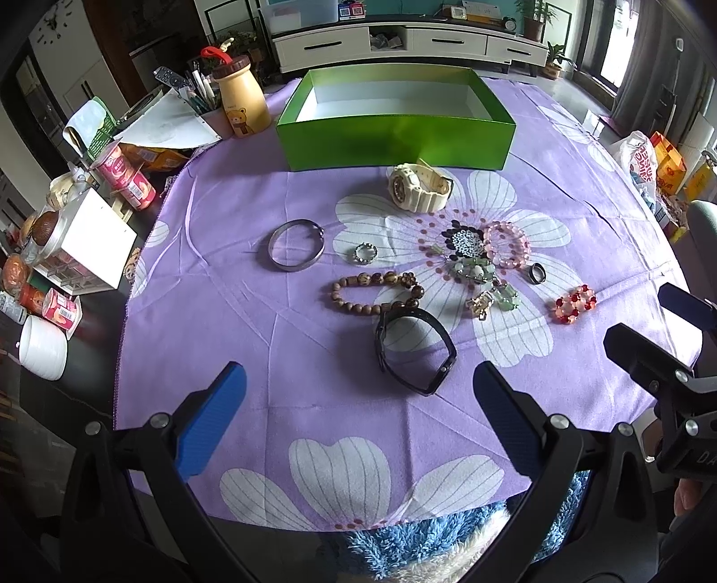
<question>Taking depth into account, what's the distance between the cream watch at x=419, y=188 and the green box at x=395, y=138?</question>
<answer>7.8 centimeters.</answer>
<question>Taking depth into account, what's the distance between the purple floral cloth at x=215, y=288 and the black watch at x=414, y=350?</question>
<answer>20.5 centimeters.</answer>
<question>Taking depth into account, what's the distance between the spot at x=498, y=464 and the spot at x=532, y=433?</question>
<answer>15.0 centimeters.</answer>
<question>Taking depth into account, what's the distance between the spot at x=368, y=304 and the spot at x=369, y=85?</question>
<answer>38.5 centimeters.</answer>
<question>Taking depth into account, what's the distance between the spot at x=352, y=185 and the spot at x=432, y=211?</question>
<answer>9.7 centimeters.</answer>
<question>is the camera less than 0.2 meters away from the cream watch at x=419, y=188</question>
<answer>No.</answer>
